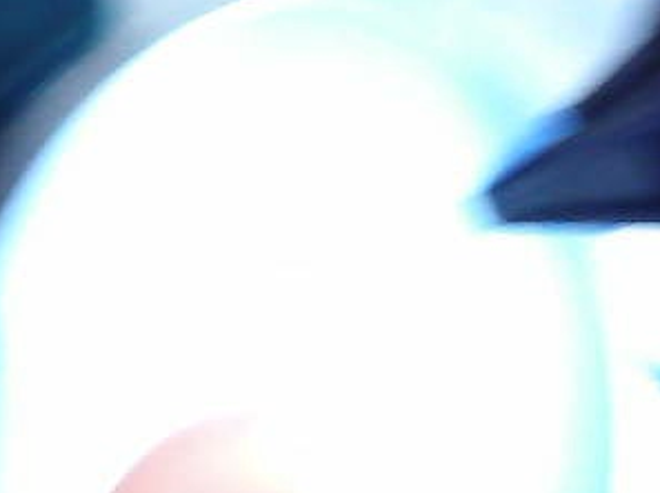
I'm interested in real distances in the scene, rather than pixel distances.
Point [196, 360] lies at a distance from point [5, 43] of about 13.7 centimeters.
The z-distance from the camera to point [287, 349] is 25.6 centimeters.
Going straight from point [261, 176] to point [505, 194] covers 6.4 centimeters.
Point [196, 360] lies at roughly 25.1 centimeters from the camera.
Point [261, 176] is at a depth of 26.9 centimeters.
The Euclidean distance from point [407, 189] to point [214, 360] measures 7.3 centimeters.
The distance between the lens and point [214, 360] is 25.1 centimeters.
